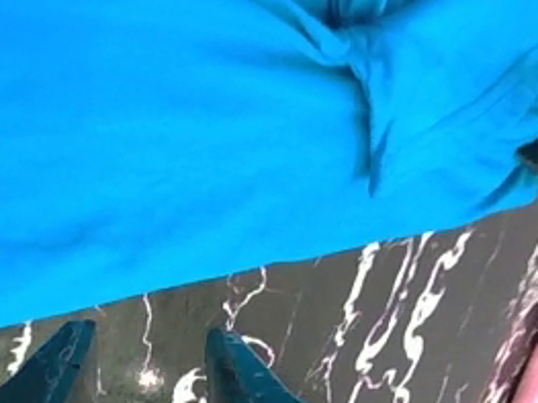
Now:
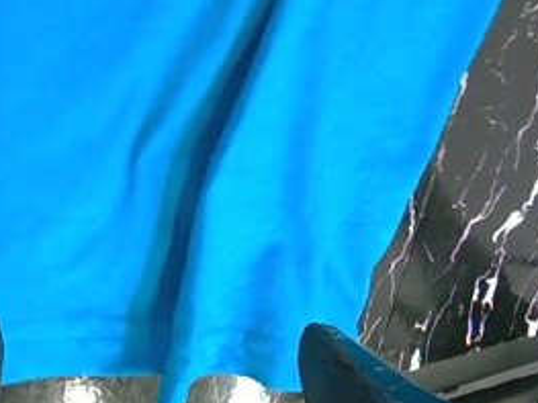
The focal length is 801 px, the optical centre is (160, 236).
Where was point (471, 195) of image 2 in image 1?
out of view
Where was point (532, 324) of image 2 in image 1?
out of view
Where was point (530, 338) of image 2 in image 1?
out of view
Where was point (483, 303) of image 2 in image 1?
out of view
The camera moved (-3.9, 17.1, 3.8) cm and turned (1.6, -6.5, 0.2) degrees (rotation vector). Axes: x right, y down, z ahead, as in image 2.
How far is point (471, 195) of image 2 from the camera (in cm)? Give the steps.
Same point in image 1: out of view, so can't triangulate
Estimated depth ≈ 36.7 cm
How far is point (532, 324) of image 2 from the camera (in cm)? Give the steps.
Same point in image 1: out of view, so can't triangulate
Estimated depth ≈ 45.6 cm
